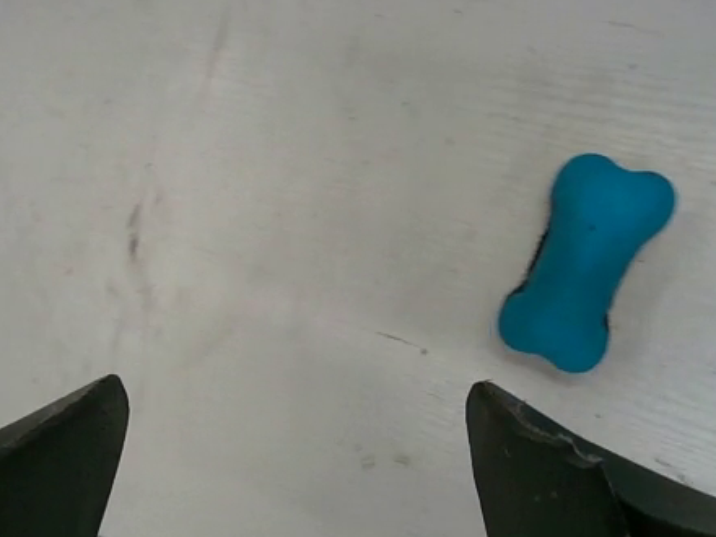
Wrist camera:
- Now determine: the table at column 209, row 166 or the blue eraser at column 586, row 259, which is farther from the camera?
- the table
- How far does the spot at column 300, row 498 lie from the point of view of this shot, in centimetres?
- approximately 28.4 centimetres
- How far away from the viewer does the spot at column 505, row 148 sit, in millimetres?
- approximately 248 millimetres
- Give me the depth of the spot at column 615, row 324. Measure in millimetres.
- approximately 239 millimetres
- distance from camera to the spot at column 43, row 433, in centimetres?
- approximately 10.1 centimetres
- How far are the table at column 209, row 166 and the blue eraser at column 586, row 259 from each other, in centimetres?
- approximately 16.6 centimetres
